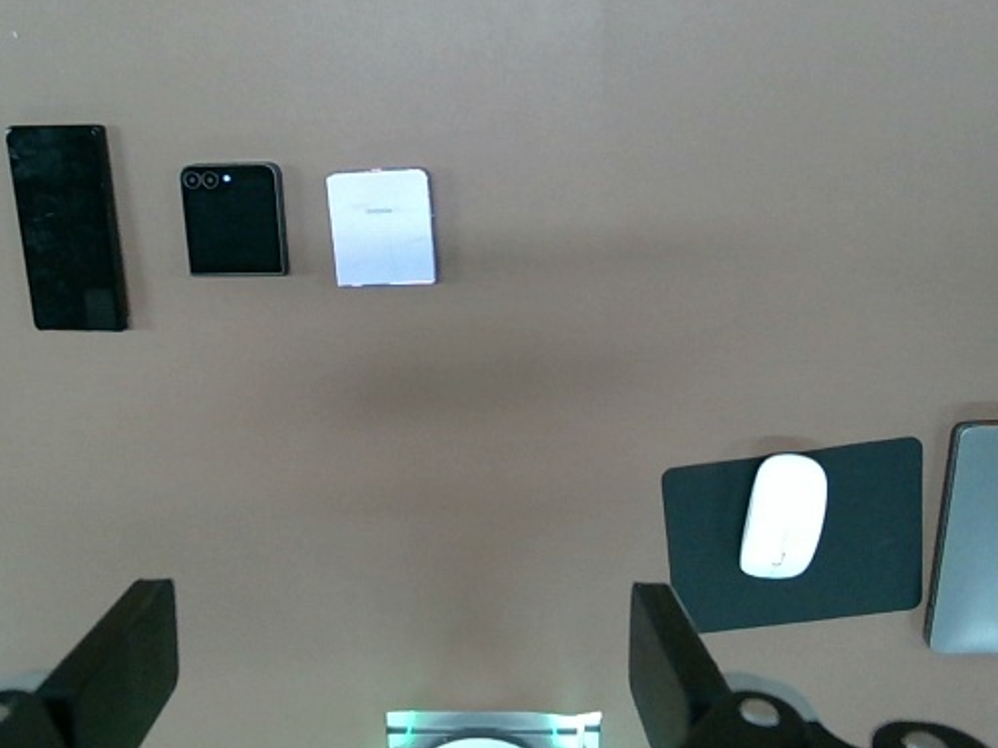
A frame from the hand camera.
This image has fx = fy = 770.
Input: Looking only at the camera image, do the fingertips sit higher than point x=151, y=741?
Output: yes
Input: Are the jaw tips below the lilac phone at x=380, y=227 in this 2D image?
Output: yes
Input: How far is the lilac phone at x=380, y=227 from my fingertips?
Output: about 42.5 cm
